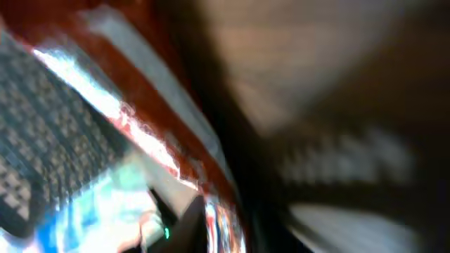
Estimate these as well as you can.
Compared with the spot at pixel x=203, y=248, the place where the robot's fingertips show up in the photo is higher.
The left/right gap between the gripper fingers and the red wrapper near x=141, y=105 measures 27mm to the left.
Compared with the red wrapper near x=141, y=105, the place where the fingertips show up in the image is lower.
